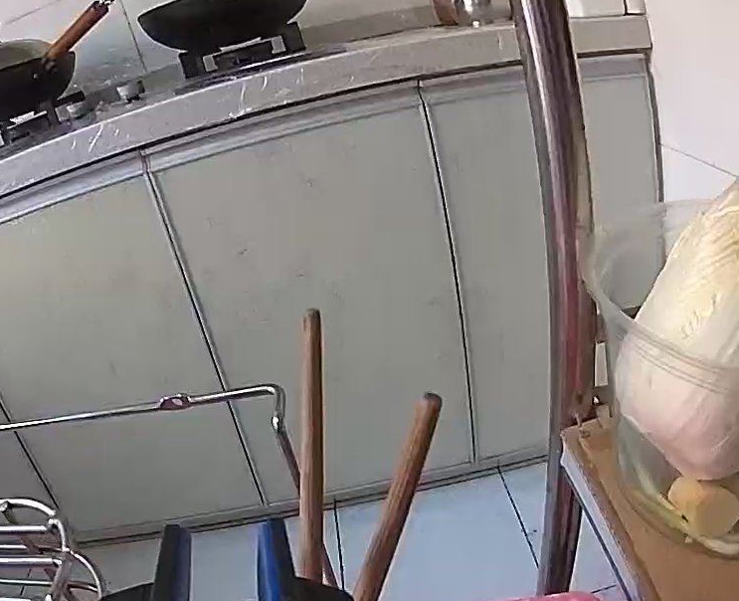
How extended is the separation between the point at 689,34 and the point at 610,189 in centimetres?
28.5

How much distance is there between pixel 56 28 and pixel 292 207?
817 millimetres

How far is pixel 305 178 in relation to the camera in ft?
2.760

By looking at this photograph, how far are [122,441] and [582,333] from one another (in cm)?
81.6

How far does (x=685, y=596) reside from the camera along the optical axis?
302mm

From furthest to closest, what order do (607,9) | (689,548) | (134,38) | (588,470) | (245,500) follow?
(134,38) > (245,500) > (607,9) > (588,470) > (689,548)

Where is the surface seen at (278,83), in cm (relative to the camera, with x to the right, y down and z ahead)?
(-10.7, -29.0, 77.4)

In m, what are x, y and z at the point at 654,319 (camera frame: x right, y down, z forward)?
(0.170, 0.006, 0.335)

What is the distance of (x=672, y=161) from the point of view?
86.8 cm

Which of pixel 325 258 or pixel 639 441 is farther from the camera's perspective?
pixel 325 258

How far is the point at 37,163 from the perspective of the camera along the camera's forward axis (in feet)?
2.487

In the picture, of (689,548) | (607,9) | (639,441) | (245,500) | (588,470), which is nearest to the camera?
(689,548)

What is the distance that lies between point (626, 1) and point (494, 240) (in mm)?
444

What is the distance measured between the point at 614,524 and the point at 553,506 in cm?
16.0

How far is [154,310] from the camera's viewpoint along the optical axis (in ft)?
2.904

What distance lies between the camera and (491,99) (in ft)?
2.723

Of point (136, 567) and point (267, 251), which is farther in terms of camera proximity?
point (136, 567)

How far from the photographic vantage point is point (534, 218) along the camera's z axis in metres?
0.910

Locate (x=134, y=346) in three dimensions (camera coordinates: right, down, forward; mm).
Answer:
(-364, 69, 904)

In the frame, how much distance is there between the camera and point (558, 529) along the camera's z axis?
531mm

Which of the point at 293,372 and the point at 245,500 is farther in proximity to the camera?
the point at 245,500

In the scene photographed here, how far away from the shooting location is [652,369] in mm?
320

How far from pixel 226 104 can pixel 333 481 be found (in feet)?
2.195
